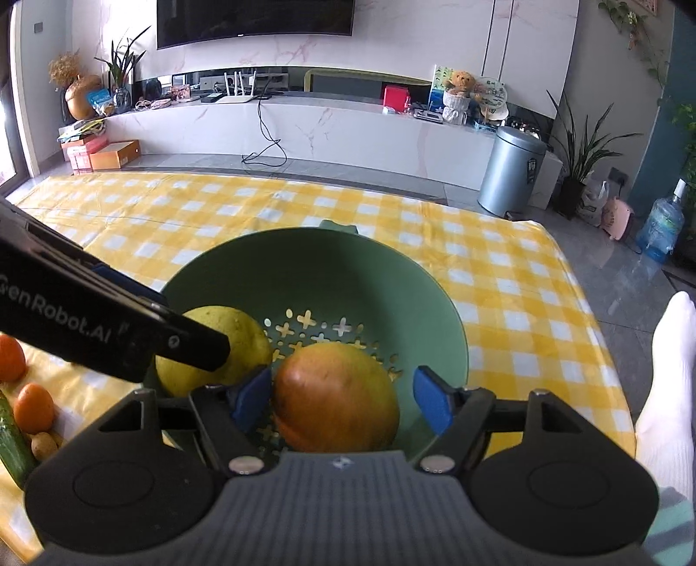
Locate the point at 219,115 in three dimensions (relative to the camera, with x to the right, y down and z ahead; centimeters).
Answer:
(-67.3, -96.5, 149.0)

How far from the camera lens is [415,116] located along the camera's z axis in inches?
55.70

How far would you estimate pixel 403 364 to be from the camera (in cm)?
24.3

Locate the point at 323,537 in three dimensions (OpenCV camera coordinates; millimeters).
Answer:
(-3, 36, 38)

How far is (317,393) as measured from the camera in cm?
12.3

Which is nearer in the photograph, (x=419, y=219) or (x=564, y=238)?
(x=419, y=219)

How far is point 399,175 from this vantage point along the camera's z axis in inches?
61.68

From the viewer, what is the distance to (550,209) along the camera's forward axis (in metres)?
1.534

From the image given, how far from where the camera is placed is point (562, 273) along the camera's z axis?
0.387m

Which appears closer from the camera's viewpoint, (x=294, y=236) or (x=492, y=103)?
(x=294, y=236)

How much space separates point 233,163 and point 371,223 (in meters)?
1.417

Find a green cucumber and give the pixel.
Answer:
(13, 449)

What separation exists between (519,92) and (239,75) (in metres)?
1.588

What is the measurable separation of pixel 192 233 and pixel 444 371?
33.9cm

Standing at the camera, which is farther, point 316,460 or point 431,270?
point 431,270

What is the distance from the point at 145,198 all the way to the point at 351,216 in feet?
1.091

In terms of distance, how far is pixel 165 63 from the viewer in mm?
1488

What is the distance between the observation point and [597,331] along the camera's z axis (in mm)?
307

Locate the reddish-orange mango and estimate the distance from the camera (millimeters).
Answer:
(335,396), 122 millimeters
